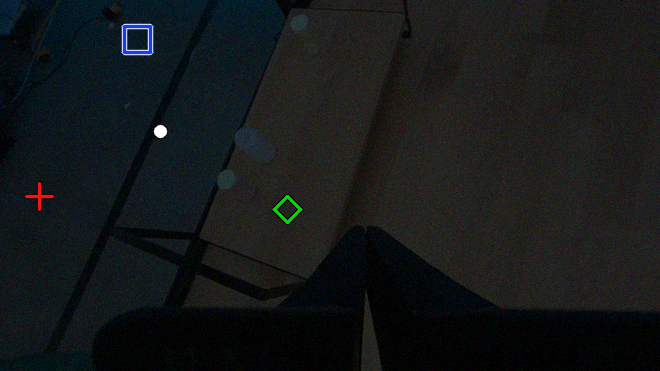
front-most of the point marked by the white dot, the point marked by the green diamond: The point marked by the green diamond
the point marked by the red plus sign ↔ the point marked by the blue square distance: 1.16 meters
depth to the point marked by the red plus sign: 2.03 meters
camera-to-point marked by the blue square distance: 2.16 meters
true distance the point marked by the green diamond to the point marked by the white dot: 1.71 meters
